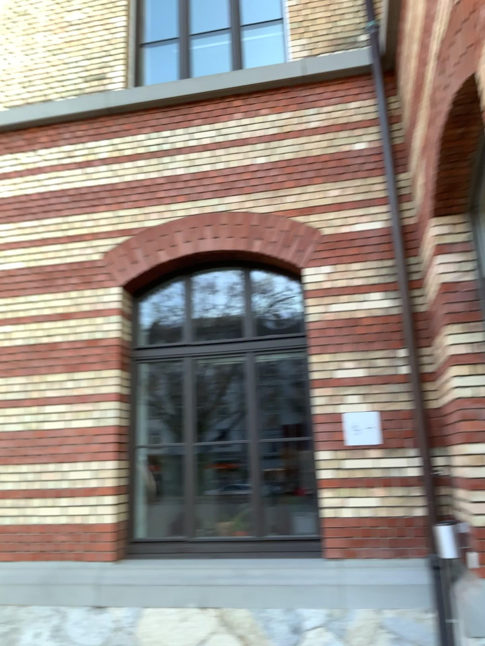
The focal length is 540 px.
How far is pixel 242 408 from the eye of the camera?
15.6ft

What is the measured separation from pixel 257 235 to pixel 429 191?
1685mm

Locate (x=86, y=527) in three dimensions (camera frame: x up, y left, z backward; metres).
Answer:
(-1.75, 1.29, -4.47)

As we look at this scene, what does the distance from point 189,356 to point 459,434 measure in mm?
2421

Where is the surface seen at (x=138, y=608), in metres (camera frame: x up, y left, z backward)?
(-2.25, 0.79, -4.15)

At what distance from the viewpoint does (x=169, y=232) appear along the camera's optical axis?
499 cm

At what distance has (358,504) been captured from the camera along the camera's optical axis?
13.5 ft

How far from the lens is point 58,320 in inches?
193

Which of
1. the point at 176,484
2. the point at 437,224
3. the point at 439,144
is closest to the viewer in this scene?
the point at 439,144

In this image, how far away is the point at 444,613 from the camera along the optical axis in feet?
11.6

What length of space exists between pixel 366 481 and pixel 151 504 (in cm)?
182

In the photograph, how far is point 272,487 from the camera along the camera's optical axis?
4559mm

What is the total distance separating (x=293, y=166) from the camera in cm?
497

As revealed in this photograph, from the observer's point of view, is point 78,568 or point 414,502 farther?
point 78,568

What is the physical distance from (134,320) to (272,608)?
2610 mm

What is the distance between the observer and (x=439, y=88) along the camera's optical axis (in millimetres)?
2971

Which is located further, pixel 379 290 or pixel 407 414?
pixel 379 290

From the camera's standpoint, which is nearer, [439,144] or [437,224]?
[439,144]

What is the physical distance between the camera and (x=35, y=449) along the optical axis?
463cm

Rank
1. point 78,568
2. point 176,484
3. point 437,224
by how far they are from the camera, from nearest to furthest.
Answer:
point 437,224, point 78,568, point 176,484

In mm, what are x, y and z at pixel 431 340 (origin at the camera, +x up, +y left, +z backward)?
(-173, -1338, -3791)

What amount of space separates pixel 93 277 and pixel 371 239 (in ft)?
8.27

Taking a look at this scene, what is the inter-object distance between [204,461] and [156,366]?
96 centimetres
